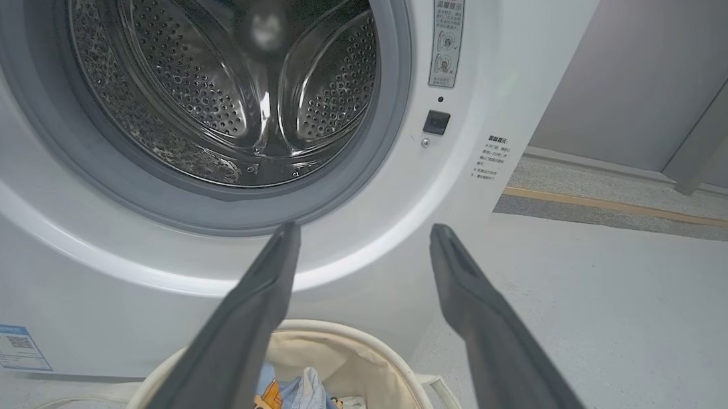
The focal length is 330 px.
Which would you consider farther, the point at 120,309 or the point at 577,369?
the point at 577,369

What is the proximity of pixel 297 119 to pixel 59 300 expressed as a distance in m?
0.44

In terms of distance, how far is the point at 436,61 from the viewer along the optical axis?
26.8 centimetres

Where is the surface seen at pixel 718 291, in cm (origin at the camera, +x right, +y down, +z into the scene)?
(115.4, 28.6, 98.0)

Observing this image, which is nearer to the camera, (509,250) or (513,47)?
(513,47)

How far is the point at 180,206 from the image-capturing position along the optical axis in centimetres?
34.8

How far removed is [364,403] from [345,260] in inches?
8.30

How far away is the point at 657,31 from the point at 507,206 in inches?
32.70

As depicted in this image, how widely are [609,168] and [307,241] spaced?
58.37 inches

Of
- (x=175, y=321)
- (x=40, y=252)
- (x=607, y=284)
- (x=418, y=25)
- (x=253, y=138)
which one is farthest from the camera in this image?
(x=607, y=284)

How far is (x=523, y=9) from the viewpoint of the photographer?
0.24 meters

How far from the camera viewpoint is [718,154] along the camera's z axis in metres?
1.27

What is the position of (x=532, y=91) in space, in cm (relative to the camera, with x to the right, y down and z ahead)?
(14.7, -9.9, 27.7)

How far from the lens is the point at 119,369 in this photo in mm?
463

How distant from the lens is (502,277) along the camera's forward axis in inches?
33.72

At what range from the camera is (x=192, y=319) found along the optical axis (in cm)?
40.7

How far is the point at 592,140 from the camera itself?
1291 millimetres

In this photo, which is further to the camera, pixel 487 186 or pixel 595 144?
pixel 595 144

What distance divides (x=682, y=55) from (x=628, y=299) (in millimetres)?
983

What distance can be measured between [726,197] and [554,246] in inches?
47.08

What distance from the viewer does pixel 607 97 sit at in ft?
3.92

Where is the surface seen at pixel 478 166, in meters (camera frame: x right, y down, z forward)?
(0.111, -0.038, 0.316)

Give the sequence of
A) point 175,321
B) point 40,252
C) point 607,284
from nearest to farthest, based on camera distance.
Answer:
1. point 40,252
2. point 175,321
3. point 607,284
